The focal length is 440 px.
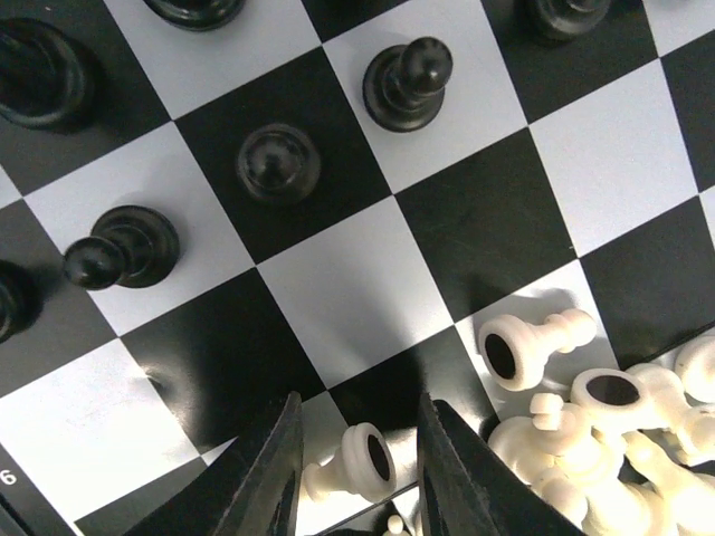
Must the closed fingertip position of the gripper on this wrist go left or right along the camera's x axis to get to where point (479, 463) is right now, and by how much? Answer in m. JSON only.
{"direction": "right", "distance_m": 0.017}

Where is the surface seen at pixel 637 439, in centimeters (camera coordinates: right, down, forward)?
(6.4, 3.9, 10.0)

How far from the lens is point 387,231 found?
9.1cm

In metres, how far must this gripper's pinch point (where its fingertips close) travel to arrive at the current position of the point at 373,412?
0.004

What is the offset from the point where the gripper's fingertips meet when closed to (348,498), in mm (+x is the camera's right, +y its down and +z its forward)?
(-3, 20, 7)

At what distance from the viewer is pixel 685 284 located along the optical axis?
10.2cm

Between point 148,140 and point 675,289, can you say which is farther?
point 675,289

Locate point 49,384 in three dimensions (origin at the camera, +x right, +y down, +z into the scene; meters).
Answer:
(-0.063, 0.023, 0.089)

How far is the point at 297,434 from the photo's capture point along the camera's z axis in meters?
0.090

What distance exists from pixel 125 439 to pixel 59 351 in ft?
0.076

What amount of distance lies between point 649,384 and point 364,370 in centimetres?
6.5

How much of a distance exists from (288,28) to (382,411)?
0.081 meters

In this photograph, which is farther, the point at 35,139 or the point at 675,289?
the point at 675,289

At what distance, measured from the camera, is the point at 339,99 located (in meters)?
0.085

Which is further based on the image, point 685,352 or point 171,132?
point 685,352

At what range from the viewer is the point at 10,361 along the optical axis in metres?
0.087

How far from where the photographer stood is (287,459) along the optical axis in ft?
0.260

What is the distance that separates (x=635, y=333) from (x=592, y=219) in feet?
0.100

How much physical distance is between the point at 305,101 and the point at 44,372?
7.6 centimetres

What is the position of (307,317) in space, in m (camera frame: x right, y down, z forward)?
(-0.011, 0.010, 0.093)

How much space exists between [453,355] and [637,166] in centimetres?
5.8

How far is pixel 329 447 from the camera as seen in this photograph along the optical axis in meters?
0.099

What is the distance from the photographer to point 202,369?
0.092 metres

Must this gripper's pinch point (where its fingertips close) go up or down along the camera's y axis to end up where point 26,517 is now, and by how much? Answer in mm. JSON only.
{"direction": "down", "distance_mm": 20}

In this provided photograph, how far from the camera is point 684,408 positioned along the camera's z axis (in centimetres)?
9.3
